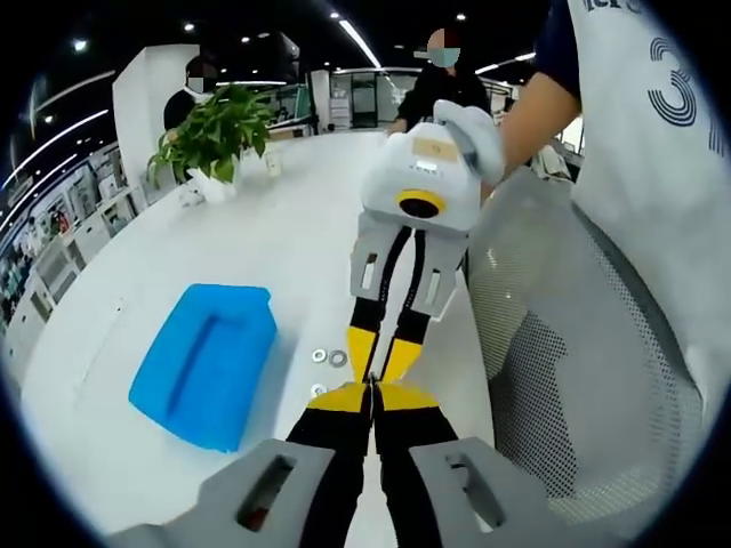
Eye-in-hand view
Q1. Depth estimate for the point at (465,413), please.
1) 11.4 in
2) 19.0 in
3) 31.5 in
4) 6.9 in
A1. 4

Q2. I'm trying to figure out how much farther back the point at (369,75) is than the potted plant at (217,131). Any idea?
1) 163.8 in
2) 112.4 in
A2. 1

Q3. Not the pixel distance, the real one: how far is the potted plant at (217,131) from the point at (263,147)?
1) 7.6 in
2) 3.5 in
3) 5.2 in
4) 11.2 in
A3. 1

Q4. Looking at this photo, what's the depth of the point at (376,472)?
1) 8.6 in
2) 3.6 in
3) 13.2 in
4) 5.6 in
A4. 4

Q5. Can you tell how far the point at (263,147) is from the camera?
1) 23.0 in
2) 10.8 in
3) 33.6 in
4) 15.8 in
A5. 1

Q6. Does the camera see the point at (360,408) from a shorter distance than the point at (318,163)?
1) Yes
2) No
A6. 1

